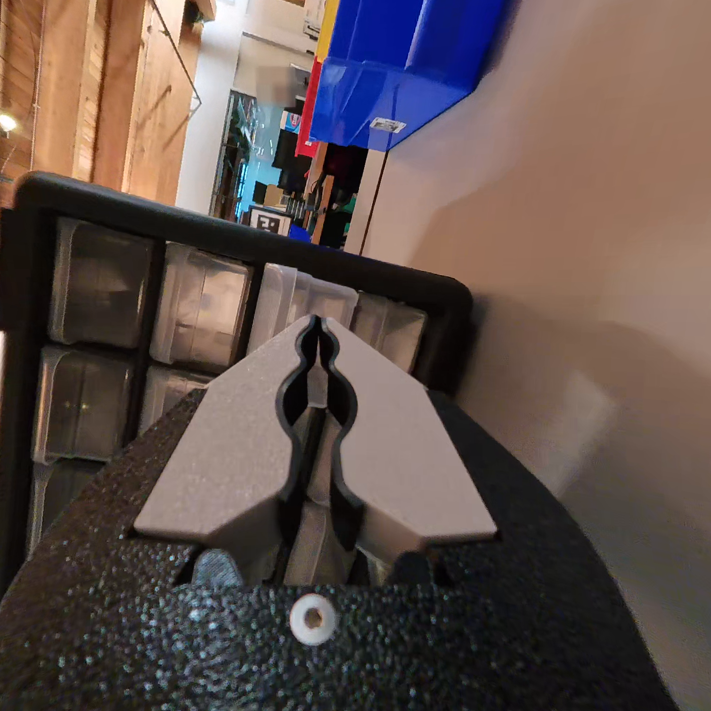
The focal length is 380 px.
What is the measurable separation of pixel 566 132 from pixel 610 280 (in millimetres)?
77

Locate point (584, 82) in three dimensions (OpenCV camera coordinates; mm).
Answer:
(89, -108, 162)

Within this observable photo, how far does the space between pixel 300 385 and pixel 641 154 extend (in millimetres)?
127

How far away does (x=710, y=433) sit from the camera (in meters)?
0.094

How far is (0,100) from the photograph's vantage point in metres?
2.902

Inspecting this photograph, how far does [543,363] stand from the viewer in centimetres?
14.7

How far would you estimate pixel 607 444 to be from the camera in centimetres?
11.6

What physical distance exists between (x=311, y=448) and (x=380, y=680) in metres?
0.157

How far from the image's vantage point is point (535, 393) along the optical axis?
0.148 m

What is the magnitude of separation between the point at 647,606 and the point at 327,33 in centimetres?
210.4

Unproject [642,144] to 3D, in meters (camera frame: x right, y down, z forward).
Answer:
(0.088, -0.065, 0.129)

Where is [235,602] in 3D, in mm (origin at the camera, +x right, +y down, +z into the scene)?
(-17, 34, 50)

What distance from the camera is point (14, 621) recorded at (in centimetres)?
4.8

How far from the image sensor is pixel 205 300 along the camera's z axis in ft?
0.563

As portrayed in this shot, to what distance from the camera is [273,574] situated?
21.5 cm

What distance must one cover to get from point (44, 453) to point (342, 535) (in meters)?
0.165

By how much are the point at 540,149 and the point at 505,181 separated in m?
0.023

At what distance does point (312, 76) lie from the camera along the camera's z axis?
1.630 m
